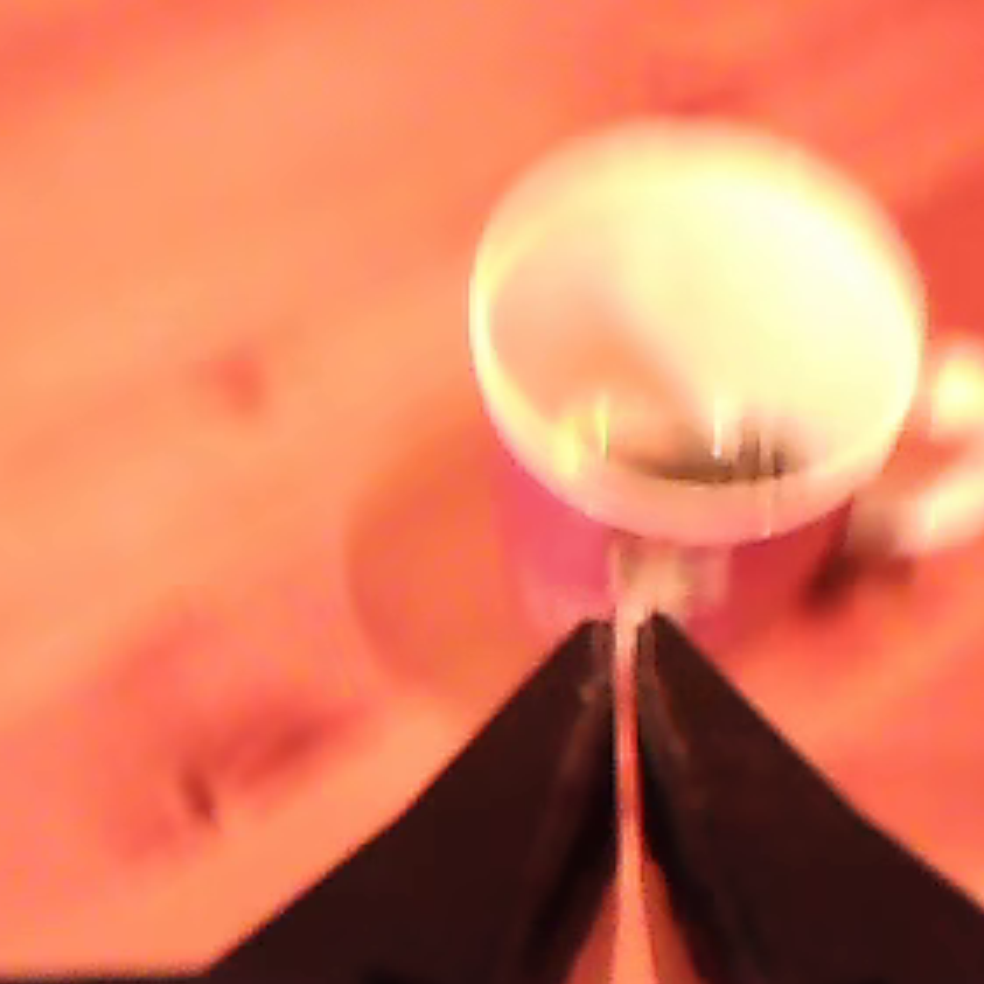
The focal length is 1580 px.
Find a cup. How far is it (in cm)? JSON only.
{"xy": [705, 358], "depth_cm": 33.8}
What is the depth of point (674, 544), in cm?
26.8
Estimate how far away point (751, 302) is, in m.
0.321
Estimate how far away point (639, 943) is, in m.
0.302
